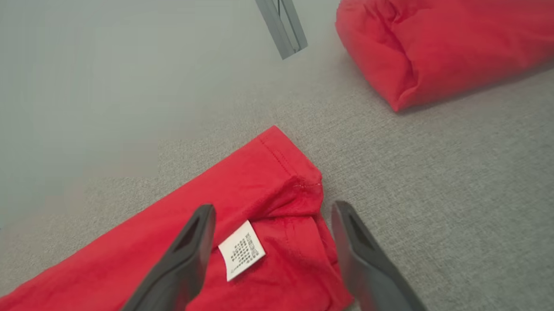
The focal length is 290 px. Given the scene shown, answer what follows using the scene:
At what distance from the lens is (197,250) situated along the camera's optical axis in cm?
8.5

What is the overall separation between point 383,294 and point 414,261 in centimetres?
9.1

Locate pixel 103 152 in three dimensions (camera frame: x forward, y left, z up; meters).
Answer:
(0.730, 0.442, 0.007)

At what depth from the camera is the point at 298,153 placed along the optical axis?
21.4cm

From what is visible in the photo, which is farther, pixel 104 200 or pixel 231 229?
pixel 104 200

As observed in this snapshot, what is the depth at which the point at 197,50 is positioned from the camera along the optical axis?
2.150ft

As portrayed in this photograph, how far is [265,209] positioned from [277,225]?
0.50 inches

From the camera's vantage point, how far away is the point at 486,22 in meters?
0.217

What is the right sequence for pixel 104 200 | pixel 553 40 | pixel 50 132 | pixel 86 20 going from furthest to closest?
pixel 50 132 → pixel 86 20 → pixel 104 200 → pixel 553 40

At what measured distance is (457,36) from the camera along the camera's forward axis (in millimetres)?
206

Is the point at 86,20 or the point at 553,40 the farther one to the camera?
the point at 86,20

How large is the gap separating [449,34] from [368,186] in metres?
0.120

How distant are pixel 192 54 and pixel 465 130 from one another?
596 millimetres

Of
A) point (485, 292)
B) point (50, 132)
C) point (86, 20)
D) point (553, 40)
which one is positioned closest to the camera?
point (485, 292)

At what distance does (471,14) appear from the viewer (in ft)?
0.744

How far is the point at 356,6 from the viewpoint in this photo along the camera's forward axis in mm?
281

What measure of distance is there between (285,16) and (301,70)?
368 mm

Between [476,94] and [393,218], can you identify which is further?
[476,94]

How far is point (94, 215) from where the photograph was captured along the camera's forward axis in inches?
12.95

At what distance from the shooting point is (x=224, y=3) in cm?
62.2

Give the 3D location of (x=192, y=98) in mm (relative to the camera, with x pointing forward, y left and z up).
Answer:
(704, 202, 134)

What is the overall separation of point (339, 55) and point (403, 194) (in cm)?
20.4

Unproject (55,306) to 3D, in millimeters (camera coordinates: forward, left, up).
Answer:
(207, 173, -117)
